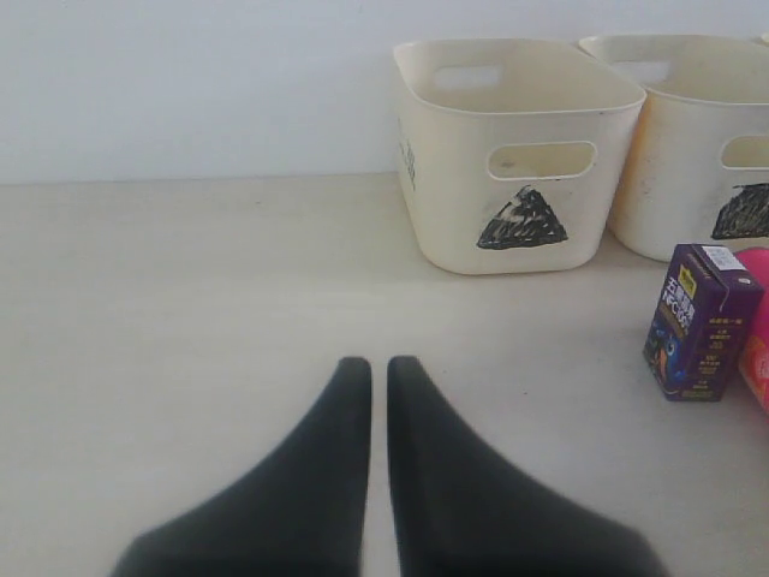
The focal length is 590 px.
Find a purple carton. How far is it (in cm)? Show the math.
Location: (701, 320)
Endpoints: (678, 400), (726, 247)
Size in the image = sqrt((726 - 678)**2 + (400 - 247)**2) = 160 px
Physical size ~ 9.8 cm
Depth = focal length * physical size / size in the image = 590 * 9.8 / 160 = 36.1 cm
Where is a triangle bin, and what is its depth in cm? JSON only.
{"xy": [516, 156], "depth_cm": 49.6}
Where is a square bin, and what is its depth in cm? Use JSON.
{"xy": [686, 156], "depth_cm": 45.7}
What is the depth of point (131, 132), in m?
0.65
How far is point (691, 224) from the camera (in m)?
0.48
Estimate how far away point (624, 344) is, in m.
0.43
